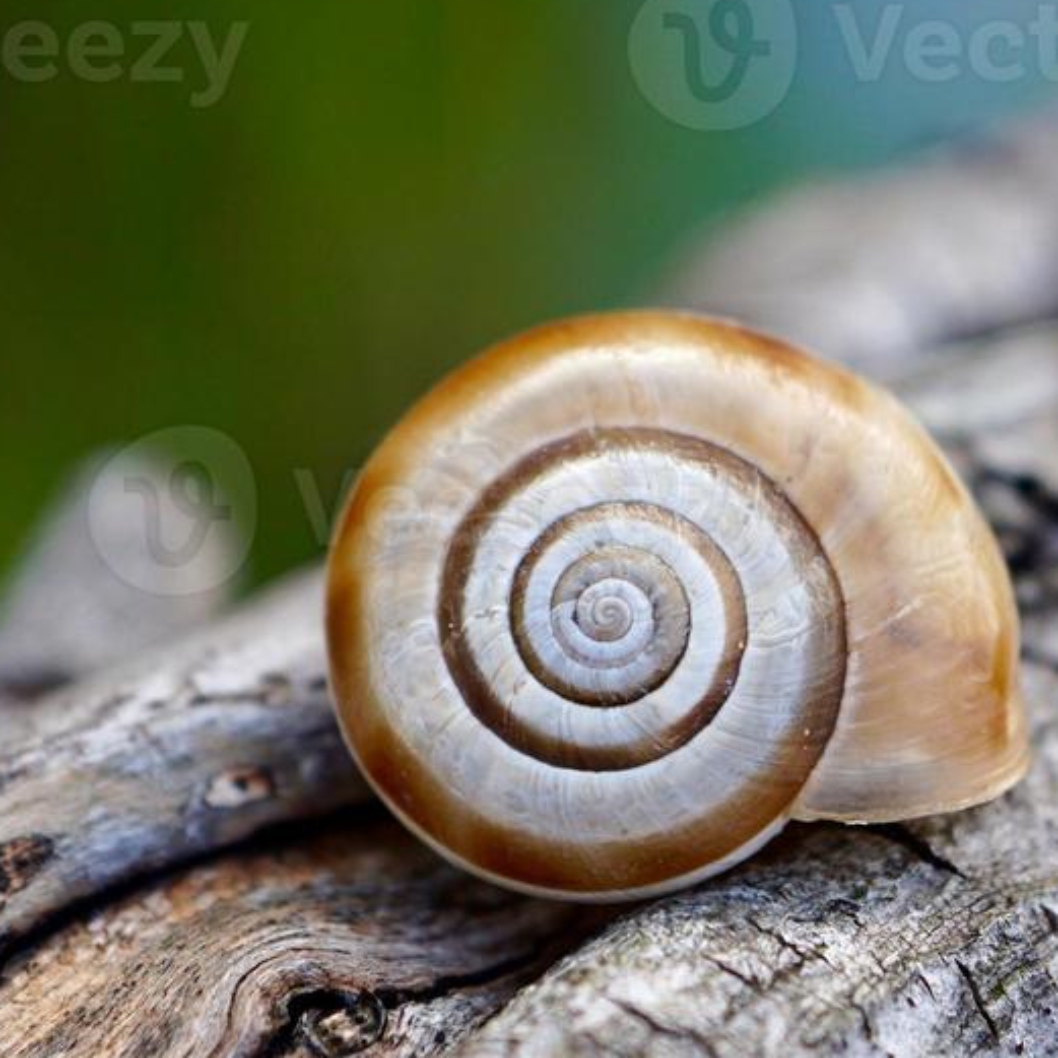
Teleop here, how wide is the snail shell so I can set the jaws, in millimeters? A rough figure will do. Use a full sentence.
To grasp the snail shell, the gripper must open about 15mm.
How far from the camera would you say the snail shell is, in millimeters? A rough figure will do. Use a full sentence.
The camera sees the snail shell at a depth of 58mm.
